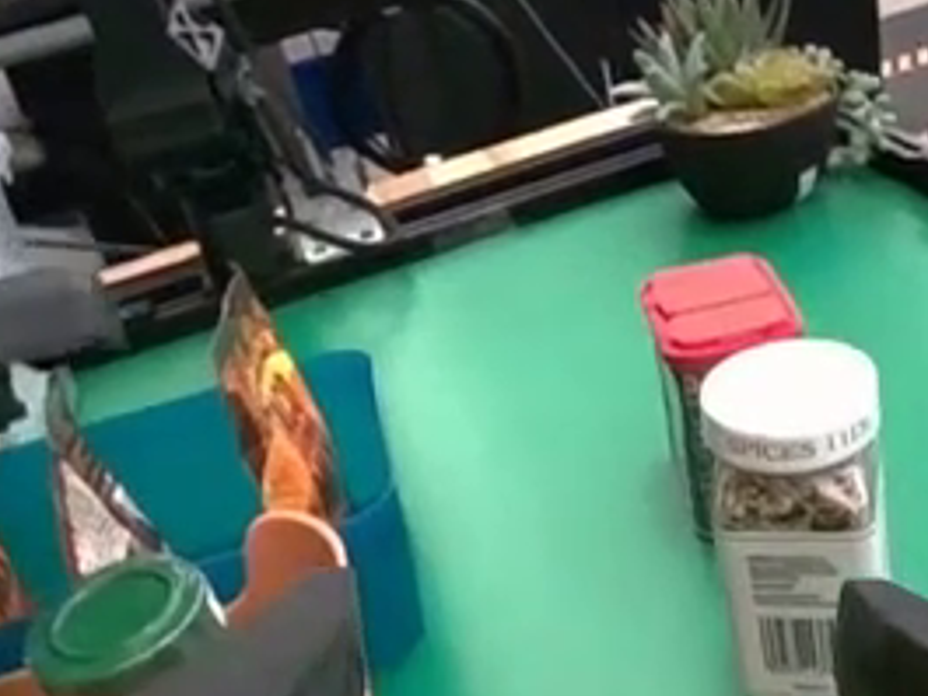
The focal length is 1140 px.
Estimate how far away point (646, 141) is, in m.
0.77
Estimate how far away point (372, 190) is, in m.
0.82
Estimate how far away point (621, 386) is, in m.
0.53
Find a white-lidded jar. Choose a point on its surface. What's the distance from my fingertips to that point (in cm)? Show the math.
Where the fingertips would meet: pixel (609, 620), depth ~ 10.9 cm
White-lidded jar: pixel (786, 400), depth ~ 28.8 cm
Forward = object depth - fingertip depth = 28.8 - 10.9 = 17.9 cm
Right of the fingertips ~ 6.2 cm
Down from the fingertips ~ -2.5 cm
Straight-line distance = sqrt(forward**2 + right**2 + down**2) = sqrt(17.9**2 + 6.2**2 + (-2.5)**2) = 19.1 cm
